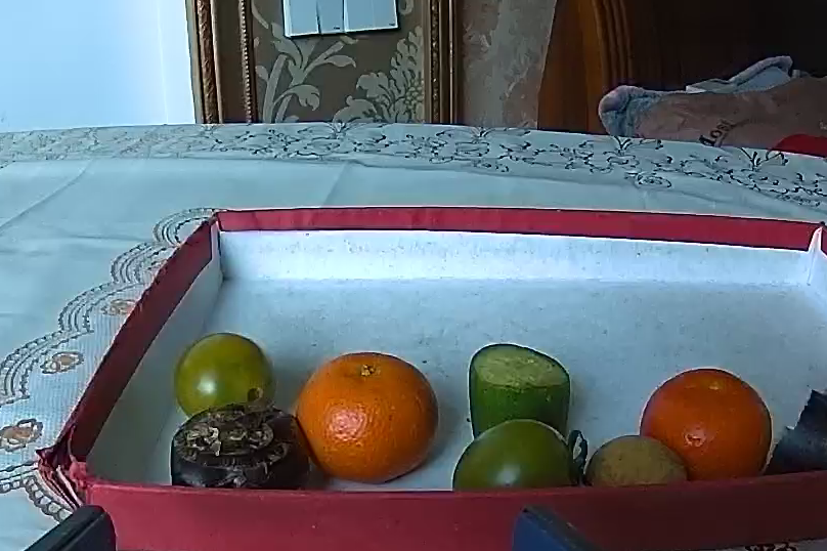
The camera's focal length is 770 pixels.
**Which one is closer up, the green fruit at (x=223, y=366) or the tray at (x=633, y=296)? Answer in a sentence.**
The green fruit is closer to the camera.

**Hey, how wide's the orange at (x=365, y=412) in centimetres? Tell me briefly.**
Just about 4.1 cm.

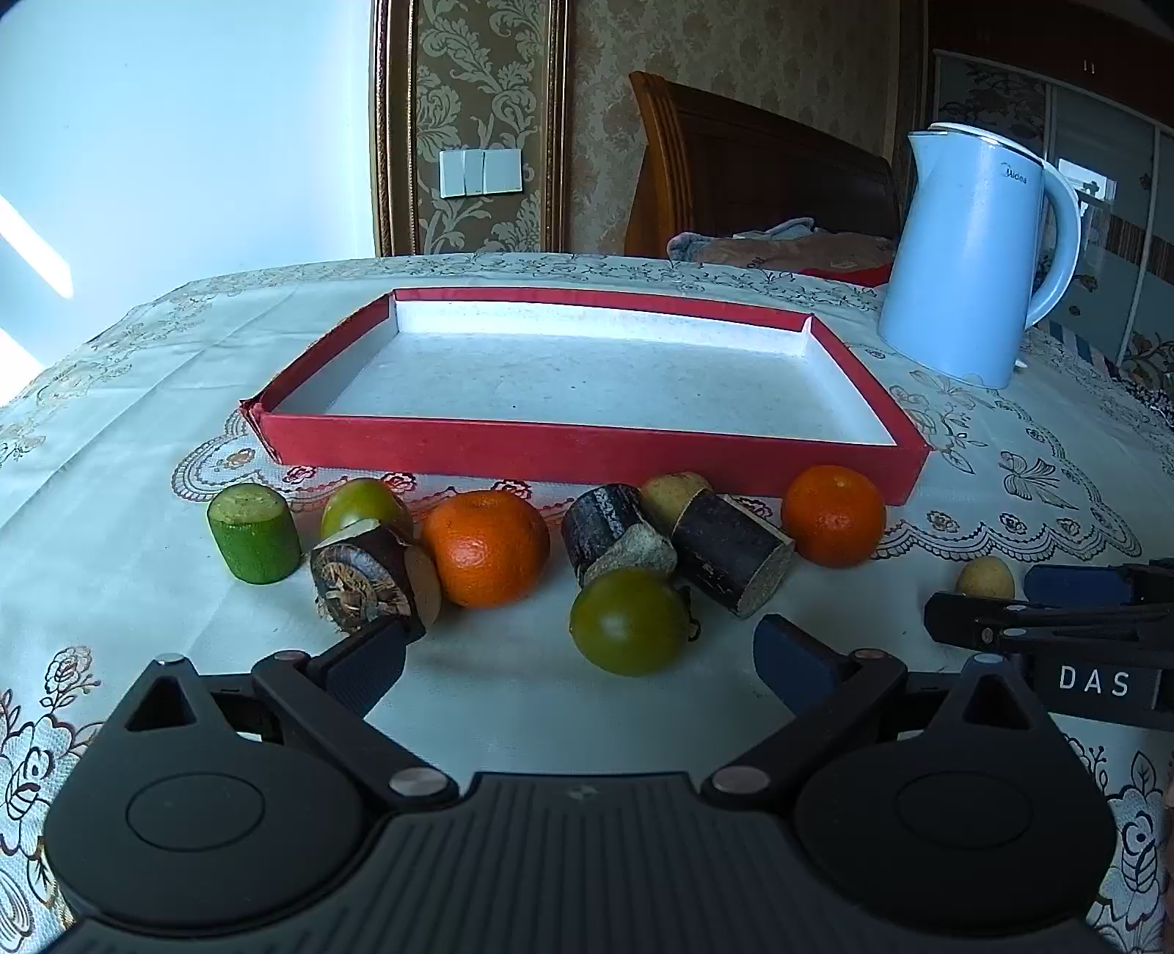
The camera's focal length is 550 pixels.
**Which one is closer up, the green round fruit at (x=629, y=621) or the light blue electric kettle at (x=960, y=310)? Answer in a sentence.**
The green round fruit is closer to the camera.

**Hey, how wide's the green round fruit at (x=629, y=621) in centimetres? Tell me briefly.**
Just about 3.2 cm.

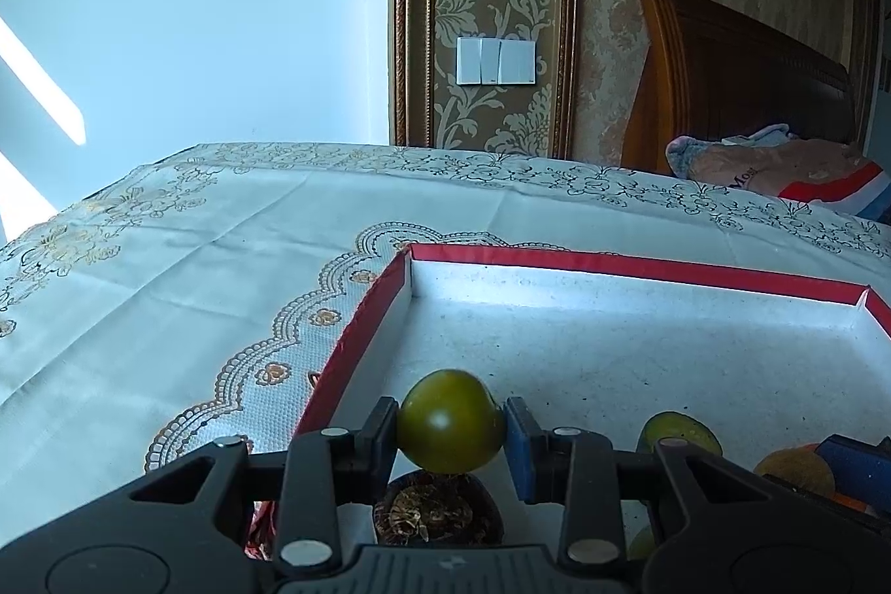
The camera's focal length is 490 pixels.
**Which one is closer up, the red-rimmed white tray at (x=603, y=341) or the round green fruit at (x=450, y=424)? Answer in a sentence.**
The round green fruit is closer to the camera.

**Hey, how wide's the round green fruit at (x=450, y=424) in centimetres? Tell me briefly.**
Just about 3.1 cm.

